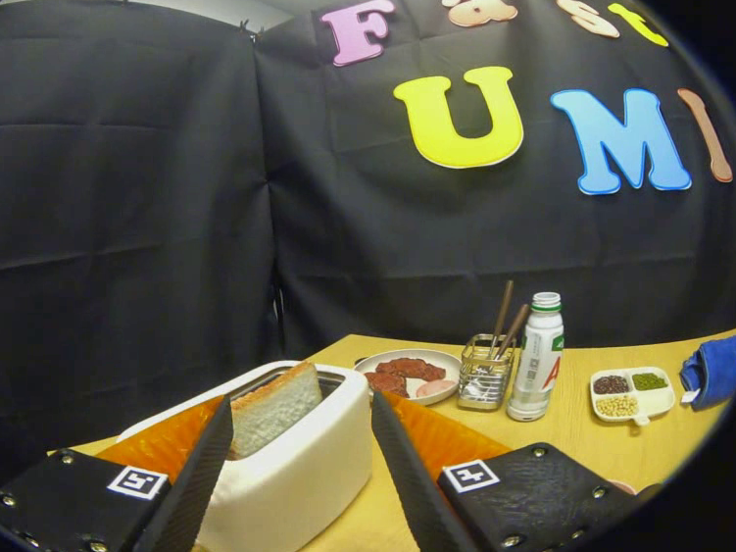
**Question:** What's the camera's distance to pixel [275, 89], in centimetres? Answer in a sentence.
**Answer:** The distance between the lens and pixel [275, 89] is 78.6 centimeters.

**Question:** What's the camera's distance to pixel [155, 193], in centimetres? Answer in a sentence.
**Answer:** The distance between the lens and pixel [155, 193] is 56.5 centimeters.

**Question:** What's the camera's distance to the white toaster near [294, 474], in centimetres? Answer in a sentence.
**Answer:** The distance between the lens and the white toaster near [294, 474] is 15.6 centimeters.

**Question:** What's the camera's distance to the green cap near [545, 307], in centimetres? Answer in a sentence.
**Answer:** The distance between the lens and the green cap near [545, 307] is 33.6 centimeters.

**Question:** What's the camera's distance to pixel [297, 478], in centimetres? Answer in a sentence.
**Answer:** The distance between the lens and pixel [297, 478] is 15.9 centimeters.

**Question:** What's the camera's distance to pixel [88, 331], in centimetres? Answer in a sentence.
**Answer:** The distance between the lens and pixel [88, 331] is 44.5 centimeters.

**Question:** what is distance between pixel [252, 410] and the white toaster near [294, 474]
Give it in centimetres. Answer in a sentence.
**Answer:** A straight line from pixel [252, 410] to the white toaster near [294, 474] would be 6.0 centimeters long.

